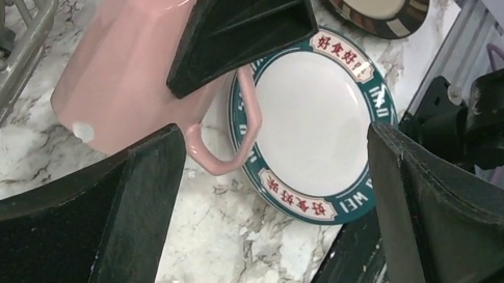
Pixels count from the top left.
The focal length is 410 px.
Horizontally, the gripper falls on this side of the pink mug at pixel (111,98) in the photo: right
Which way the handle at pixel (197,150) moves to reach the pink mug at pixel (111,98), left or right in the image: left.
Vertical direction in the photo, the handle at pixel (197,150) to the pink mug at pixel (111,98): up.
